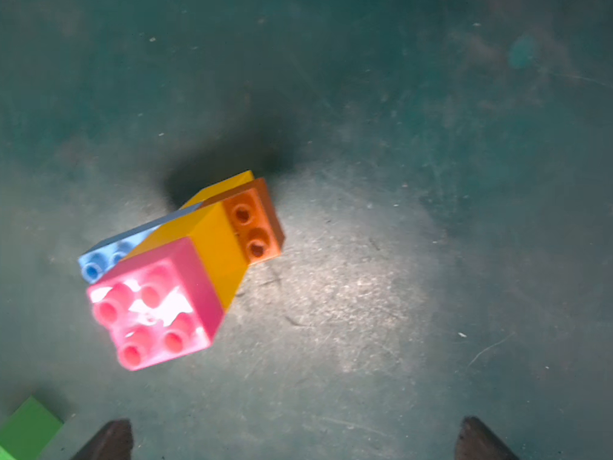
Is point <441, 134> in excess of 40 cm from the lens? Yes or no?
no
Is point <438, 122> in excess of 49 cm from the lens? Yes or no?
no
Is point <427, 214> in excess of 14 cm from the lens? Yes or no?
yes
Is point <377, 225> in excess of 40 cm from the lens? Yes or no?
no
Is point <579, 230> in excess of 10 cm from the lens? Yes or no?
yes
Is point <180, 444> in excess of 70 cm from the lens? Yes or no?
no
